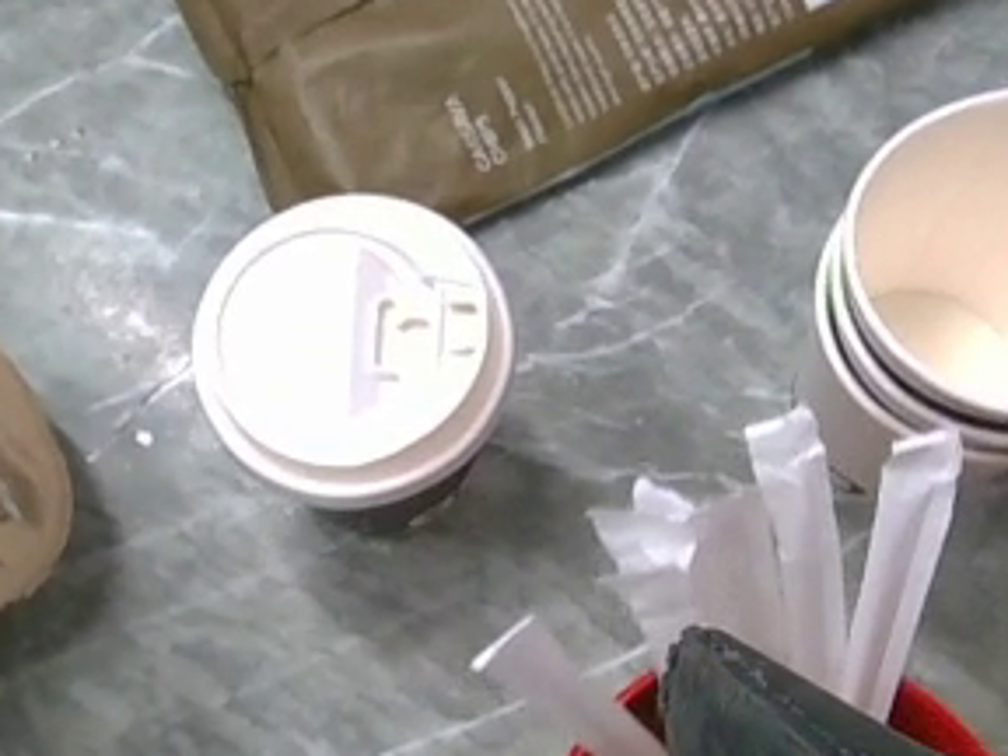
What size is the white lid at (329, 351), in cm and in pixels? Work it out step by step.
Real size: about 8.7 cm
Edge pixels: (194, 351), (512, 351)
Size in pixels = 512 - 194 = 318 px
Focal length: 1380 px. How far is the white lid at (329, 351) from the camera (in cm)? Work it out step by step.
Distance = focal length * real size / size in pixels = 1380 * 8.7 / 318 = 37.8 cm
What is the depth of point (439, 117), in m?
0.49
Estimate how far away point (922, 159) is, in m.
0.35
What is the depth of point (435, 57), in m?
0.49
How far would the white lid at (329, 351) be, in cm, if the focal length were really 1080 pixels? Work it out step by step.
Distance = focal length * real size / size in pixels = 1080 * 8.7 / 318 = 29.5 cm
